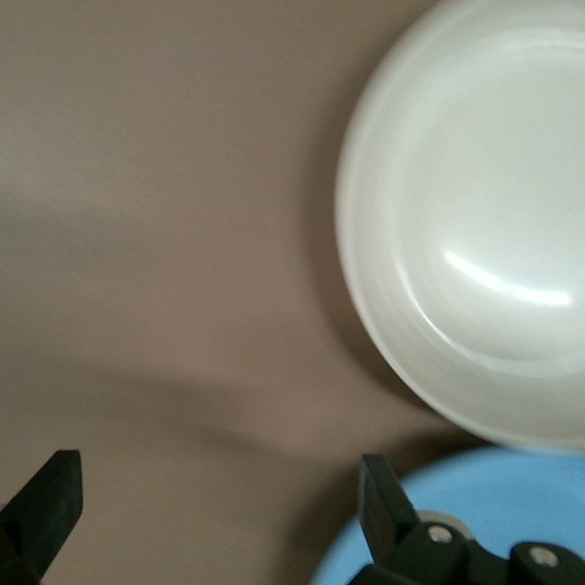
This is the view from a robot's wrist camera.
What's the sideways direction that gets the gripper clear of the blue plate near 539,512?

left

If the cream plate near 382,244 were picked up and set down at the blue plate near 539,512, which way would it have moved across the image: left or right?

right

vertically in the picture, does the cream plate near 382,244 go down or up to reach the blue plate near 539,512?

down

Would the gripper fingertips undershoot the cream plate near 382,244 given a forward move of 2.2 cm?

Yes.

